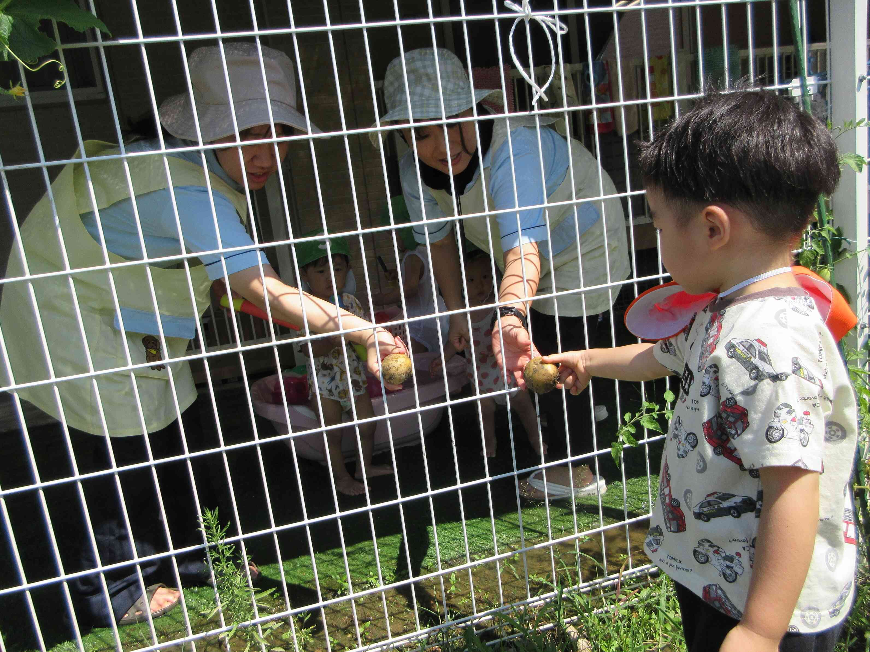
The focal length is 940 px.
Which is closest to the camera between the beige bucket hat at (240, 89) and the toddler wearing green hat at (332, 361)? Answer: The beige bucket hat
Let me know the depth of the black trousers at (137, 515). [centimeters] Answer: 218.7cm
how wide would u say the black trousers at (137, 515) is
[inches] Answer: 13.6in
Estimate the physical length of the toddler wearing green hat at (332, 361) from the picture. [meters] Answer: 0.795m
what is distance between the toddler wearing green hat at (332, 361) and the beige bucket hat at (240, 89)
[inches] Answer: 40.9in
